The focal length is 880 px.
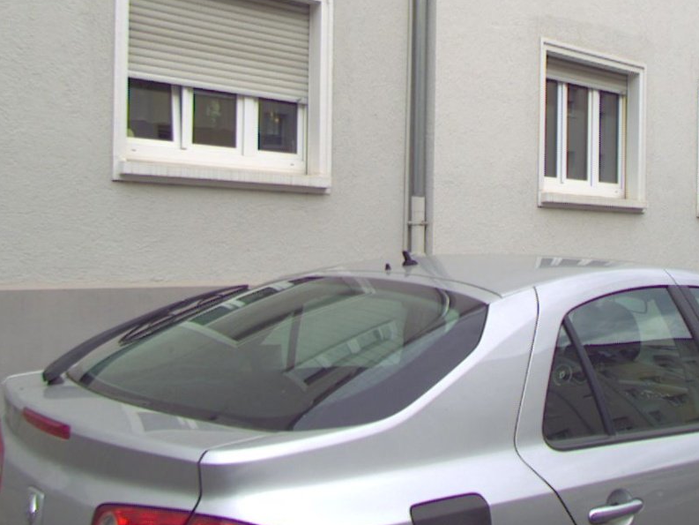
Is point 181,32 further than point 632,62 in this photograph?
No

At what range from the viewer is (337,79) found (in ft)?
23.6

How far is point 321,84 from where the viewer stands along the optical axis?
23.4 ft

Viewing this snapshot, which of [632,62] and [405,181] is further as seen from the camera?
[632,62]

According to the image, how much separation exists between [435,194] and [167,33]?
266 centimetres

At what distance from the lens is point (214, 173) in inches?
254

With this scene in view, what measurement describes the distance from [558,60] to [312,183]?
341 centimetres

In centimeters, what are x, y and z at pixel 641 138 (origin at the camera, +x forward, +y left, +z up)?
(963, -327, 133)

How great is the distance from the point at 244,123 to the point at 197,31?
0.77m

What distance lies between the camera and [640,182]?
31.6 feet

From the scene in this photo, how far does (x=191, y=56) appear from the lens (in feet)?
21.6

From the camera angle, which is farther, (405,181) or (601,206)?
(601,206)

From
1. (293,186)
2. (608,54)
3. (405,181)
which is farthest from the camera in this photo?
(608,54)

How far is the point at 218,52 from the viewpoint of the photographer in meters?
6.68

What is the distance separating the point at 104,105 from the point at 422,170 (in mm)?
2827

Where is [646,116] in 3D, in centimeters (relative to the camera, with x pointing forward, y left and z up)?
(961, -333, 157)

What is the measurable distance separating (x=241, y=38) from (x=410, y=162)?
184 centimetres

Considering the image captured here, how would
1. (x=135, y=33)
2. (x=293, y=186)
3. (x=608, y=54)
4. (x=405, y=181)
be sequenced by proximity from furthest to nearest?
(x=608, y=54) > (x=405, y=181) > (x=293, y=186) > (x=135, y=33)

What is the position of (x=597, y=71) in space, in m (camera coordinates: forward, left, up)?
(9.29, -2.68, 1.98)

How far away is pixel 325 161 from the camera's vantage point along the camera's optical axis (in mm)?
7174

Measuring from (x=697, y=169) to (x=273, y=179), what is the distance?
19.5 ft

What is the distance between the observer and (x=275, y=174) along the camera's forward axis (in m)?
6.75

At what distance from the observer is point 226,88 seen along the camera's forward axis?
22.1 ft
